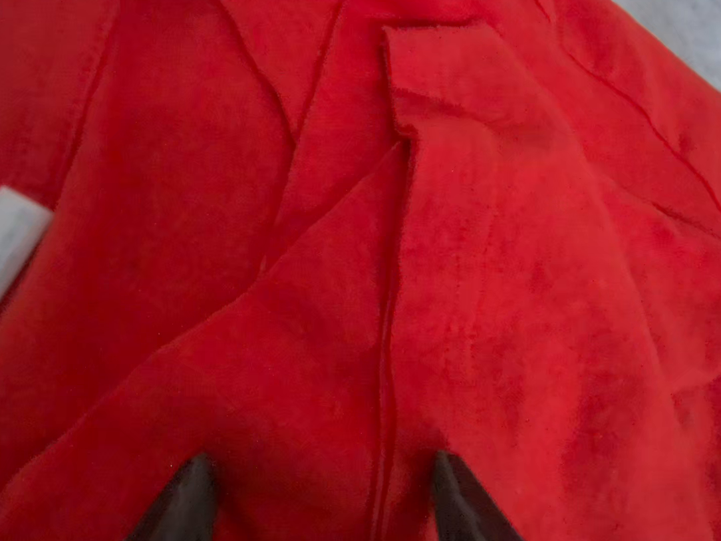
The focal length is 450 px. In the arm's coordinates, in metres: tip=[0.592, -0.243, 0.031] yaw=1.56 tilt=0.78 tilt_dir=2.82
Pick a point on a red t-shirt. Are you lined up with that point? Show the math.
Red t-shirt: at (419, 224)
Where the gripper would land if lowered straight down: (322, 483)
Gap right in the image ~ 0.022 m
Gap up in the image ~ 0.052 m
Image right, in the arm's axes = (cos(yaw), sin(yaw)) = (cos(1.56), sin(1.56)) = (0.011, 1.000)
Image up, in the arm's axes = (-sin(yaw), cos(yaw)) = (-1.000, 0.011)
Move = gap right * image right + gap up * image up = 0.022 * (0.011, 1.000) + 0.052 * (-1.000, 0.011) = (-0.052, 0.023) m
Goal = tip + move = (0.592, -0.243) + (-0.052, 0.023) = (0.540, -0.220) m
Distance to move = sqrt((-0.052)**2 + 0.023**2) = 0.057 m
Lined up (within 0.02 m)? 0.057 >= 0.02, so no
